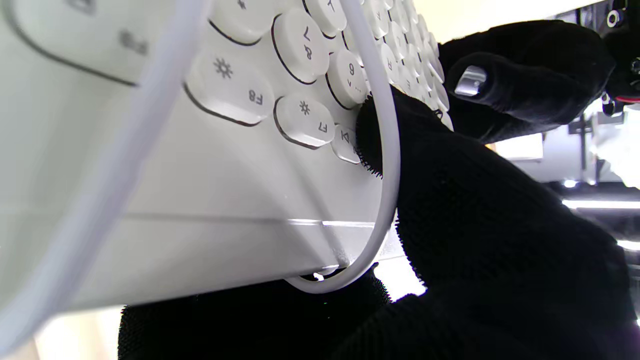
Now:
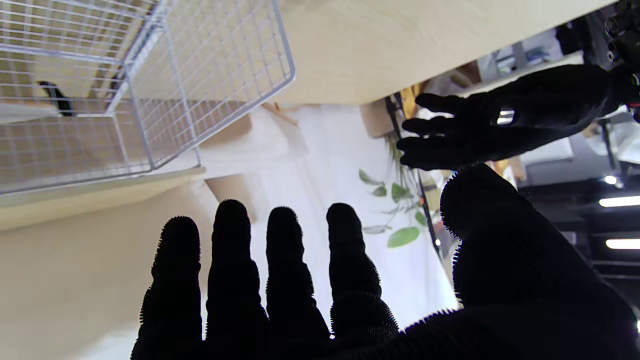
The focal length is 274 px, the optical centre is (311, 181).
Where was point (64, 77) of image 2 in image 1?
out of view
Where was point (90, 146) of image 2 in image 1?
hidden
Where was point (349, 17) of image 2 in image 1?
out of view
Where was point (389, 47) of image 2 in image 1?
out of view
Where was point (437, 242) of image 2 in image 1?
hidden
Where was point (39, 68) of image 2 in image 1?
out of view
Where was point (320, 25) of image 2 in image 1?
out of view
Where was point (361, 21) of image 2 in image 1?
out of view
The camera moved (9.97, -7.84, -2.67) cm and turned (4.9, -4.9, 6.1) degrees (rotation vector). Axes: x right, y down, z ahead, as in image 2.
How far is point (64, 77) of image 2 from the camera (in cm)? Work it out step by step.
In image 1: out of view, so can't triangulate
Depth ≈ 36.1 cm
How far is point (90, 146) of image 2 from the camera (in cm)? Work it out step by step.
In image 1: hidden, so can't triangulate
Depth ≈ 42.6 cm
